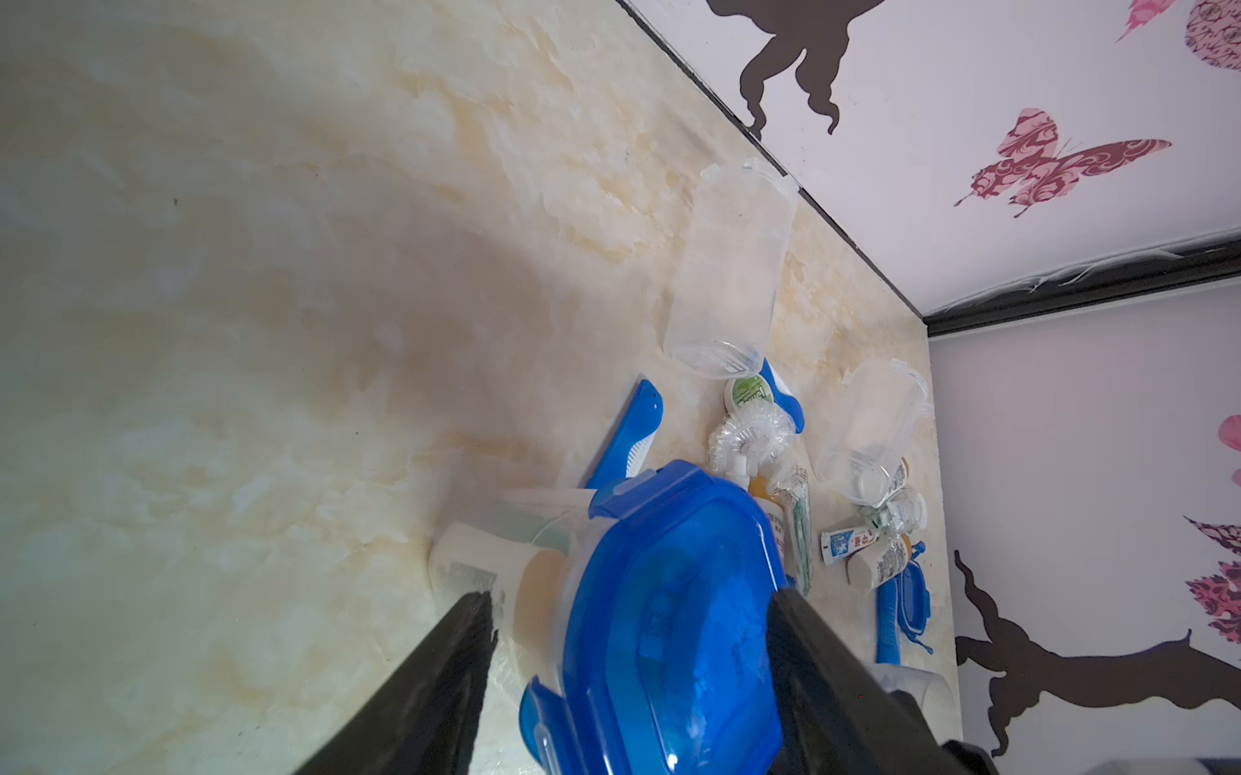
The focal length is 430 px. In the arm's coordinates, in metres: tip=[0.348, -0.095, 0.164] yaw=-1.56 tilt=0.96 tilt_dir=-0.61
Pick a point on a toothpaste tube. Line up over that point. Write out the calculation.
Toothpaste tube: pixel (848, 540)
Going straight down, the gripper lands at: (606, 610)
Gap right in the image ≈ 0.414 m
Gap up in the image ≈ -0.018 m (measured parallel to the ground, though from here the point appears above the landing spot)
Image right, in the arm's axes = (cos(yaw), sin(yaw)) = (cos(-1.56), sin(-1.56)) = (0.011, -1.000)
Image up, in the arm's axes = (-sin(yaw), cos(yaw)) = (1.000, 0.011)
Move = gap right × image right + gap up × image up = 0.414 × (0.011, -1.000) + (-0.018) × (1.000, 0.011) = (-0.013, -0.414) m
Goal = tip + move = (0.348, -0.095) + (-0.013, -0.414) = (0.335, -0.509) m
Length of the move = √((-0.013)² + (-0.414)²) = 0.414 m
Lined up before moving (within 0.02 m)? 0.414 ≥ 0.02, so no
